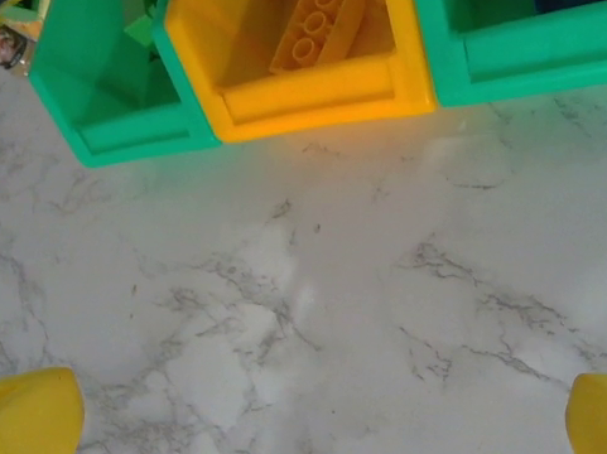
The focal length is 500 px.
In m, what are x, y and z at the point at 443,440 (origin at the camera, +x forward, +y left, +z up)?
(0.199, -0.056, -0.085)

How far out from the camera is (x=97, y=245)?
351 mm

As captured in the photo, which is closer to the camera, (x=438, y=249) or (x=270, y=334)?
(x=438, y=249)

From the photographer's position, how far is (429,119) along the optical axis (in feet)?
0.785

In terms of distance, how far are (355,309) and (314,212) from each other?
0.186ft

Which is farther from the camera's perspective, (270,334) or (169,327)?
(169,327)

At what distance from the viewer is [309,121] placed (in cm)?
23.8

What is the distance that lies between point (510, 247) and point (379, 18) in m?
0.140

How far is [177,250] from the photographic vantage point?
0.308 m

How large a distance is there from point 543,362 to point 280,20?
0.763 feet

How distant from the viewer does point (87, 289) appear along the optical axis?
1.128ft

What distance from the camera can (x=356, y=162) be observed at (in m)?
0.256

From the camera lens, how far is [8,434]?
0.077 m

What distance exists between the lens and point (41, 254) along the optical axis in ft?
1.265

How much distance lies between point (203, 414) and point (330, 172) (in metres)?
0.143

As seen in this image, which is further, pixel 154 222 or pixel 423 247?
pixel 154 222

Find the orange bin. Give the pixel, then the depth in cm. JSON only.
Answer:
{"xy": [311, 104], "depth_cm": 23.1}

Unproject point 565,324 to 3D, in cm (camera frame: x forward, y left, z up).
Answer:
(18.6, -10.0, -3.7)
